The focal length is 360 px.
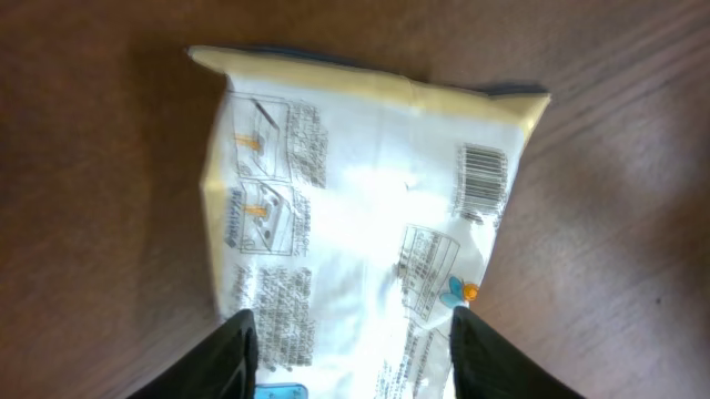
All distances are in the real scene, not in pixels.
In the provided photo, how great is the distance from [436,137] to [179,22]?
0.11m

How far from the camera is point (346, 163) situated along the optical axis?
4.78 inches

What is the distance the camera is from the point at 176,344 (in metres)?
0.18

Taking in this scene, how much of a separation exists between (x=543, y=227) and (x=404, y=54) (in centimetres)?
11.9

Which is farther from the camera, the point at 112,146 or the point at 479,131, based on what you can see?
the point at 112,146

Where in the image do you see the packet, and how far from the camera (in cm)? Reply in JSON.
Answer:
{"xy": [355, 200], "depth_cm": 12.7}

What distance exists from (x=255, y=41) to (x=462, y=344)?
13.9 centimetres

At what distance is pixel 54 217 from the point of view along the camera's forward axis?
6.20 inches

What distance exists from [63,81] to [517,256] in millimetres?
229

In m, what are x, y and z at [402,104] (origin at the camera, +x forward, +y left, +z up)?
(0.125, -0.016, 0.033)

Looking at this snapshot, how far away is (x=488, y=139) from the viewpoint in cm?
13.0

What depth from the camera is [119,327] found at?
175mm

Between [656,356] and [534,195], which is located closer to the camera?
[534,195]

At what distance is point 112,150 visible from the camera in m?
0.15

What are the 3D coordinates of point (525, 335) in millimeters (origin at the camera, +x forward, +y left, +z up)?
(214, -101, -81)

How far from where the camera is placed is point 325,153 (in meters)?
0.12

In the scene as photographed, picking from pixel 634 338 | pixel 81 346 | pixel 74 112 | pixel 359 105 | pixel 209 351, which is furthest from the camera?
pixel 634 338

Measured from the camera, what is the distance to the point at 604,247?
0.678 ft
